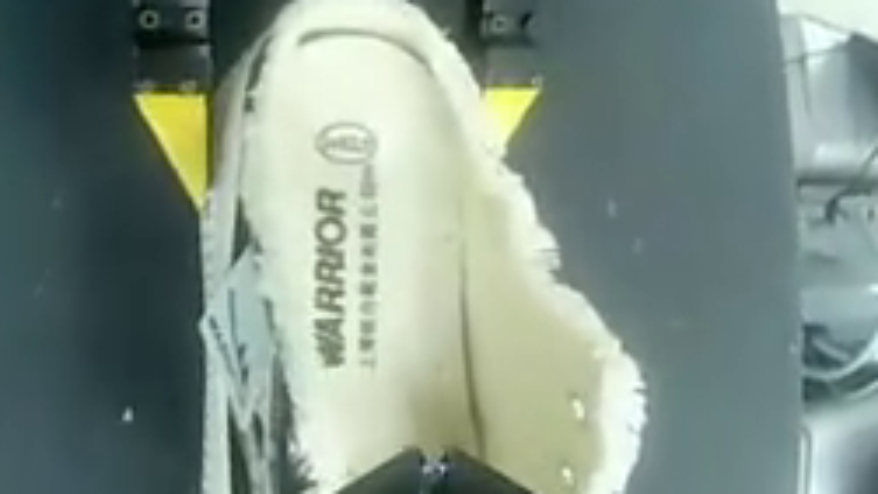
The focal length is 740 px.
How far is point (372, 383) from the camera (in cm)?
20.4
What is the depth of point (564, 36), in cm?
28.0
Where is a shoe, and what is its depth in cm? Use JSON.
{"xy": [390, 310], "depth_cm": 20.6}
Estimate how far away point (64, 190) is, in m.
0.211
